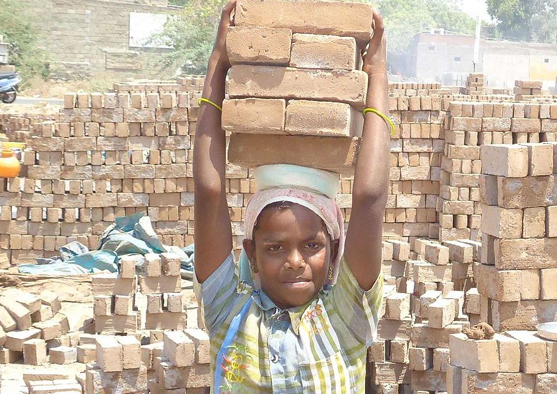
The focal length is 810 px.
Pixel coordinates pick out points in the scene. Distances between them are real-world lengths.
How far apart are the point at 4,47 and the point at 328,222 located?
36.5 metres

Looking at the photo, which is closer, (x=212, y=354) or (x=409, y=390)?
(x=212, y=354)

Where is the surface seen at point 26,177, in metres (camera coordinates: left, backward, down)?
(3.77, -12.06, -0.29)

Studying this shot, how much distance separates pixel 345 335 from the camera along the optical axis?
2.49 metres

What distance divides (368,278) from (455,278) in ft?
22.3

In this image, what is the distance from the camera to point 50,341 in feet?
26.4

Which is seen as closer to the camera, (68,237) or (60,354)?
(60,354)

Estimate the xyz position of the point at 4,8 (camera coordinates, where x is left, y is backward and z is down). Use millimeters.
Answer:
(14603, -43141, -10076)

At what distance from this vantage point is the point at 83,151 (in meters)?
12.0

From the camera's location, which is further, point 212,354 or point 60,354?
point 60,354

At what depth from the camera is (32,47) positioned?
140 ft

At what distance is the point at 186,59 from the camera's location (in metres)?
42.6

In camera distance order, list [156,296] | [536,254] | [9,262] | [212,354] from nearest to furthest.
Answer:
1. [212,354]
2. [536,254]
3. [156,296]
4. [9,262]

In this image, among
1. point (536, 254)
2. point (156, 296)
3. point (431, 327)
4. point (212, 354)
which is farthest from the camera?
point (156, 296)

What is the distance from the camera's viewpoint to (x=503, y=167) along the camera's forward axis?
514 centimetres

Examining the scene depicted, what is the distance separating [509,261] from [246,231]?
9.95ft

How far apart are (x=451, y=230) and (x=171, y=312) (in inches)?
233

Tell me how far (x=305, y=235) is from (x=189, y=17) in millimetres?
43434

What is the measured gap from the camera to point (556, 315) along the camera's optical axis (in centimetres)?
526

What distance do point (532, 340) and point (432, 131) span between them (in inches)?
336

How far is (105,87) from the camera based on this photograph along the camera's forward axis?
133ft

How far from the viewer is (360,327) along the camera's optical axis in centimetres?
250

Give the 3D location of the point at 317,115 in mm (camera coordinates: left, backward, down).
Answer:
(-127, -2658, -267)
